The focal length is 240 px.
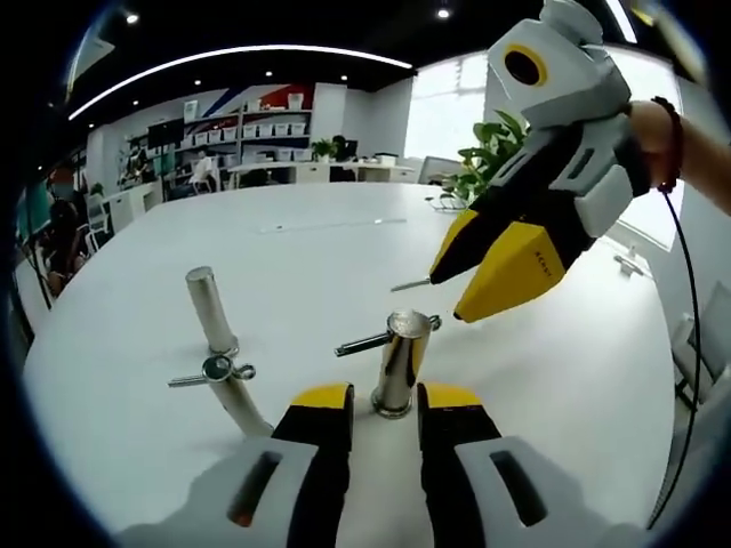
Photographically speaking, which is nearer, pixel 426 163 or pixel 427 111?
pixel 426 163

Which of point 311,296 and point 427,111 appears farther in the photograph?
point 427,111

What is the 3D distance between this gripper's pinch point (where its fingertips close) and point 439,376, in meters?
0.06

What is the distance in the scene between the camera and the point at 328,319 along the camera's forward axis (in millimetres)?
197

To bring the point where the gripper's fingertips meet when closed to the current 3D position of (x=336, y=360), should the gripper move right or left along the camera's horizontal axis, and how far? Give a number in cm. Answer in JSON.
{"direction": "left", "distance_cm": 3.4}

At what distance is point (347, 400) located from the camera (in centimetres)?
8.7

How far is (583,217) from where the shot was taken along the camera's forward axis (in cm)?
6.5

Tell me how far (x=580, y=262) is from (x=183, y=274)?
0.77 meters

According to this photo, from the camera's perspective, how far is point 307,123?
4.10 meters

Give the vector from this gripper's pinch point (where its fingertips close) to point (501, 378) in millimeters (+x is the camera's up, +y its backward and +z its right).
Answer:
(-16, -37, 87)

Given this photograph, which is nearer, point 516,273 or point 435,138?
point 516,273

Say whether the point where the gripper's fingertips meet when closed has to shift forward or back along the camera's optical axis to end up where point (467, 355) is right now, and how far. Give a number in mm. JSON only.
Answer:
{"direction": "forward", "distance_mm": 58}

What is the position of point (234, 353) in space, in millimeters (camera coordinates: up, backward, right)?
(-54, -146, -105)

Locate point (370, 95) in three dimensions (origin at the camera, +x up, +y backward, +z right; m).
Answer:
(4.322, -4.530, -0.222)

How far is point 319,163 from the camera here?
254.1 centimetres

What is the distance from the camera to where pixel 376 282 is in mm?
258

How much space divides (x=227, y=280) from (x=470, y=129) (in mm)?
3367

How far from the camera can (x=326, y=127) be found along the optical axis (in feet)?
14.25

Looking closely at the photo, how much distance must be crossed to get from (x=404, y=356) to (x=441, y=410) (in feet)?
0.10

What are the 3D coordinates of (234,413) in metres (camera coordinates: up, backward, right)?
(-0.057, -0.076, -0.061)

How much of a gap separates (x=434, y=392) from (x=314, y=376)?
86 millimetres

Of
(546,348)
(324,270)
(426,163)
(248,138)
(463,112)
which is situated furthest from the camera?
(248,138)

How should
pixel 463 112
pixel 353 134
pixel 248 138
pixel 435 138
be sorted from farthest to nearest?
pixel 353 134 → pixel 248 138 → pixel 435 138 → pixel 463 112

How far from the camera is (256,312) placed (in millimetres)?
192

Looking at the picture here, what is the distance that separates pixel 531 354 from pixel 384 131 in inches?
207.00

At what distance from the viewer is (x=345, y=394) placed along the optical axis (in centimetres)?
9.0

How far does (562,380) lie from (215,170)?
4.54m
